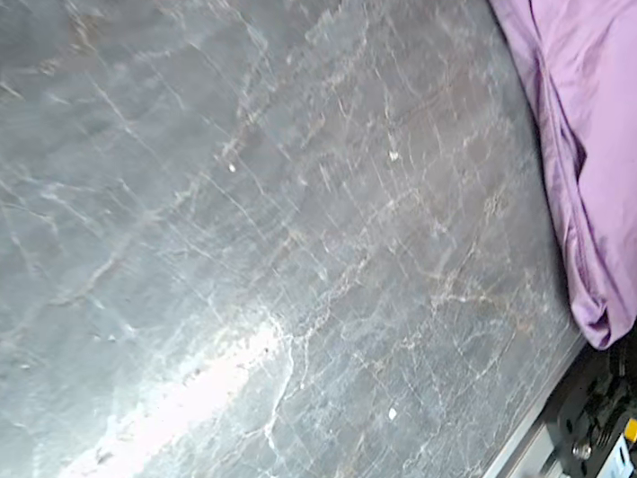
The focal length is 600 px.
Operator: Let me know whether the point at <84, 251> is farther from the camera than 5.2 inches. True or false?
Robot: true
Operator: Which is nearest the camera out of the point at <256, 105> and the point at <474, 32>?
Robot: point at <256, 105>
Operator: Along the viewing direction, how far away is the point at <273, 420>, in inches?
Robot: 10.8
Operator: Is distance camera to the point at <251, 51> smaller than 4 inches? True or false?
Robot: false
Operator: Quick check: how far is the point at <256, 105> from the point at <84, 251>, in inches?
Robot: 3.5
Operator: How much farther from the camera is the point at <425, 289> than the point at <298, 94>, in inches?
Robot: 2.1
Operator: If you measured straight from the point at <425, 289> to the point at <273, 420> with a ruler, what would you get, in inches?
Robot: 4.2
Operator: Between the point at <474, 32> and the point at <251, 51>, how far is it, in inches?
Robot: 6.1
